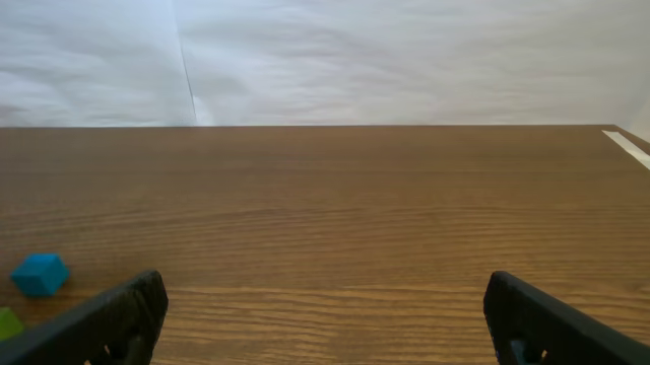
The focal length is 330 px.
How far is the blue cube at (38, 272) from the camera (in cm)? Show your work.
True span ≈ 4.0 cm
Endpoints: (25, 259), (56, 290)
Span in pixels = √((56 − 25)² + (290 − 259)²) = 44 px
Distance from the camera = focal length × true span ÷ span in pixels = 330 × 4.0 ÷ 44 = 30.0 cm
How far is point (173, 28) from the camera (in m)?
0.539
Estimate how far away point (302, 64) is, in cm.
57.1
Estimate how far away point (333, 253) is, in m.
0.349
